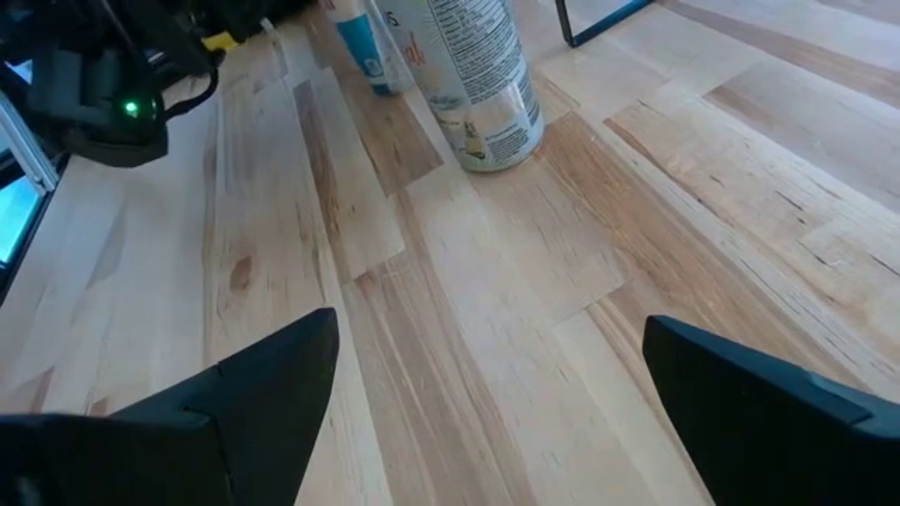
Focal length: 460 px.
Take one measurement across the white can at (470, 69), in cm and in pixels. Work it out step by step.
Real size ~ 5.2 cm
Edges: (424, 93), (519, 45)
Apparent size = sqrt((519 - 424)**2 + (93 - 45)**2) = 106 px
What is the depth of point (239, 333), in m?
0.269
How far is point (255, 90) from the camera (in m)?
0.486
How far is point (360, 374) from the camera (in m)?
0.219
